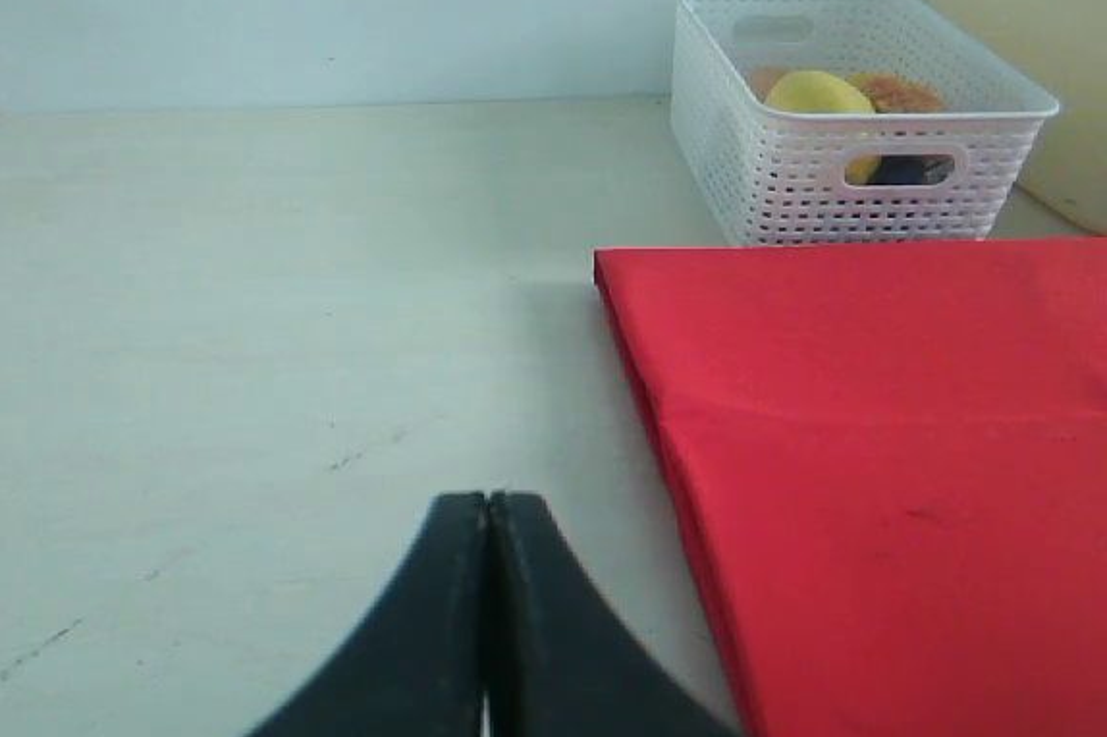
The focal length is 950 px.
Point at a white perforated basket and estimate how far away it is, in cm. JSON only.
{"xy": [837, 178], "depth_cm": 46.4}
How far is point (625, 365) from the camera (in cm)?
41.9
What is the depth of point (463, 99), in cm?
67.6
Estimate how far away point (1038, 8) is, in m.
0.53
